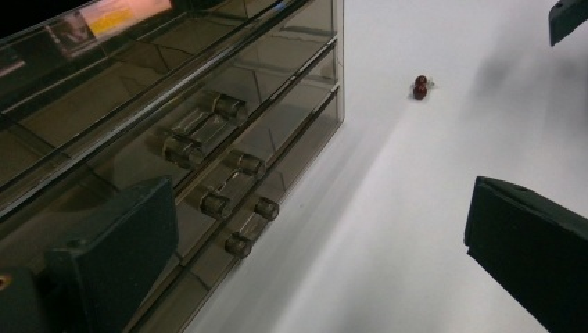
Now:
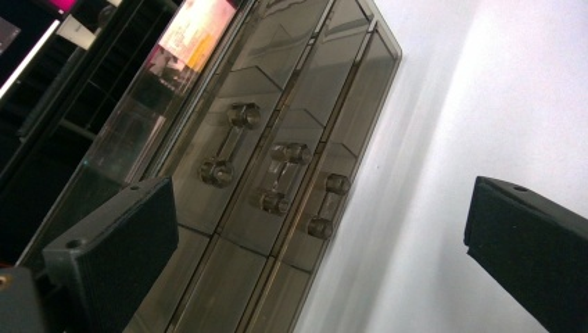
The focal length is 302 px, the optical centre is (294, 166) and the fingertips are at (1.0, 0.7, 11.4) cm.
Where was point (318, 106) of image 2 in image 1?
[277, 132]
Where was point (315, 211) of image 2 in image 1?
[238, 228]
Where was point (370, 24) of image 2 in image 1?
[334, 85]
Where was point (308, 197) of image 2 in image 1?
[238, 213]
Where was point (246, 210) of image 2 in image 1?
[182, 207]
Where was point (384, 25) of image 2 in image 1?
[342, 92]
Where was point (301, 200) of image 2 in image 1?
[233, 213]
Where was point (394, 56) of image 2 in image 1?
[338, 119]
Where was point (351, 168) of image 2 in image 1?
[278, 199]
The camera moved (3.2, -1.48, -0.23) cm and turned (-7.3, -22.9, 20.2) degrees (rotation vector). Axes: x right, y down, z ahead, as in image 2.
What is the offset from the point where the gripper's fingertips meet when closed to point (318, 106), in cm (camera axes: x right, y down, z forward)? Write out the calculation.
In image 1: (277, 132)
Lens distortion: small
Corrected for the turn = (277, 132) rotated by (7.3, 22.9, -20.2) degrees = (381, 76)
Parallax in x = 381 − 318 = 63 px
Pixels from centre = 381 − 294 = 87 px
Depth = (focal length × move right − pixels from centre × move ahead) / parallax = (302 × 3.2 − 87 × (-0.23)) / 63 = (966.4 − (-20.01)) / 63 = 986.41 / 63 = 15.7 cm
Right of the camera = (x − centre x) × depth / focal length = (318 − 294) × 15.7 / 302 = 1.2 cm
Down from the camera = (y − centre y) × depth / focal length = (106 − 166) × 15.7 / 302 = -3.1 cm
Offset = (right, down, depth) − fingertips = (1.2, -3.1, 15.7) − (1.0, 0.7, 11.4) = (0.2, -3.8, 4.3) cm
Would closing now pinch that exact spot? no
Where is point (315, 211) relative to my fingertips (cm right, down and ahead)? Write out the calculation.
In image 1: (238, 228)
Lens distortion: small
Corrected for the turn = (238, 228) rotated by (7.3, 22.9, -20.2) degrees = (376, 184)
Parallax in x = 376 − 315 = 61 px
Pixels from centre = 376 − 294 = 82 px
Depth = (focal length × move right − pixels from centre × move ahead) / parallax = (302 × 3.2 − 82 × (-0.23)) / 61 = (966.4 − (-18.86)) / 61 = 985.26 / 61 = 16.2 cm
Right of the camera = (x − centre x) × depth / focal length = (315 − 294) × 16.2 / 302 = 1.1 cm
Down from the camera = (y − centre y) × depth / focal length = (211 − 166) × 16.2 / 302 = 2.4 cm
Offset = (right, down, depth) − fingertips = (1.1, 2.4, 16.2) − (1.0, 0.7, 11.4) = (0.1, 1.7, 4.8) cm
Would closing now pinch that exact spot? no
